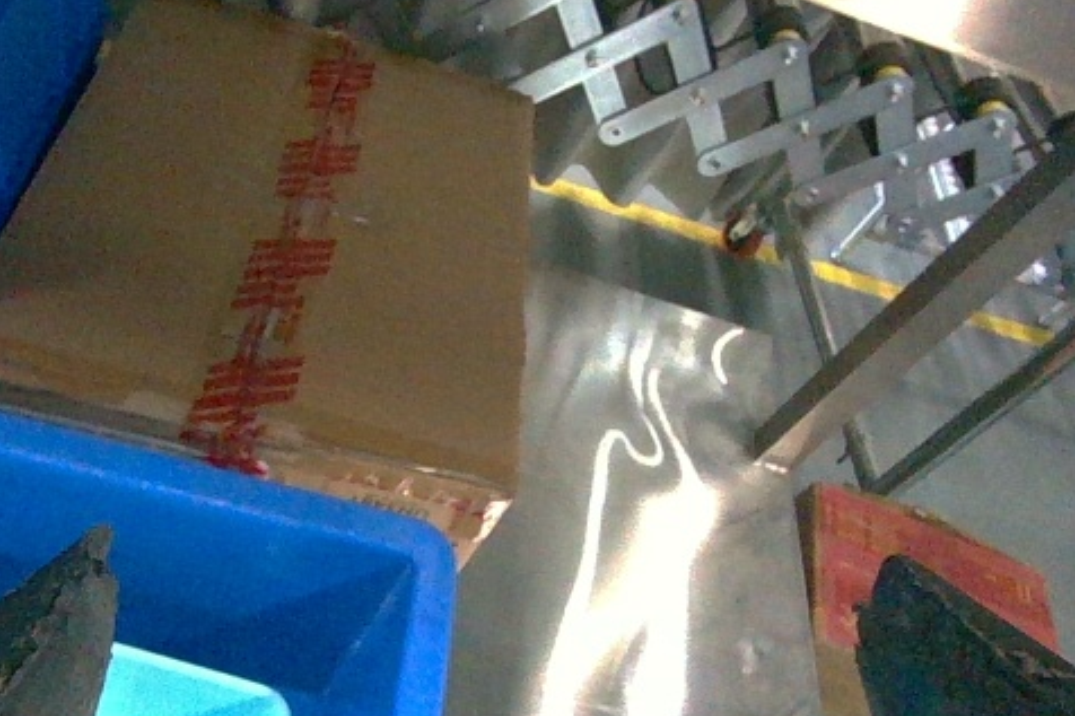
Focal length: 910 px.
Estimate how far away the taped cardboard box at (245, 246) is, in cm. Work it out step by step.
Actual size ≈ 36.8 cm
Edges: (36, 179), (522, 336)
Size in the image = √((522 − 36)² + (336 − 179)²) = 511 px
Depth = focal length × actual size ÷ size in the image = 910 × 36.8 ÷ 511 = 65.5 cm
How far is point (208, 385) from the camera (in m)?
0.579
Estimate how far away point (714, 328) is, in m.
1.001
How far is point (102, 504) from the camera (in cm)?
35.3
